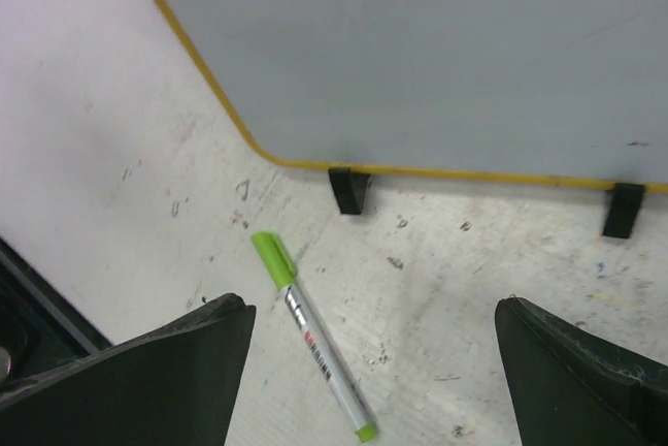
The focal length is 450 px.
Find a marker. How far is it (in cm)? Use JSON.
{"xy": [267, 242], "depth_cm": 28.6}
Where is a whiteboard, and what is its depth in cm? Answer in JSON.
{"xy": [646, 92], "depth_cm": 16.5}
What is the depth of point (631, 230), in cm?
20.9
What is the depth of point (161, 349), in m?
0.091
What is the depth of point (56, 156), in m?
0.380
